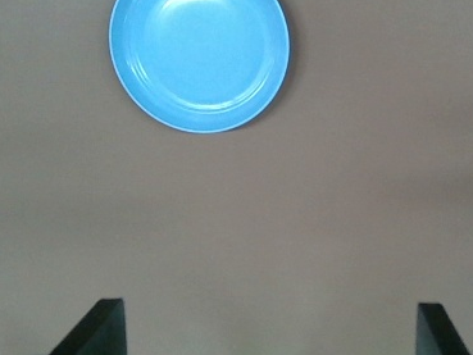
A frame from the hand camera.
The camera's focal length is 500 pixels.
To line the gripper up with the blue plate at [200, 40], it should move 0.107 meters left and 0.119 meters up.
Projected onto the approach axis, the distance from the fingertips to the blue plate at [200, 40] comes to 0.415 meters.
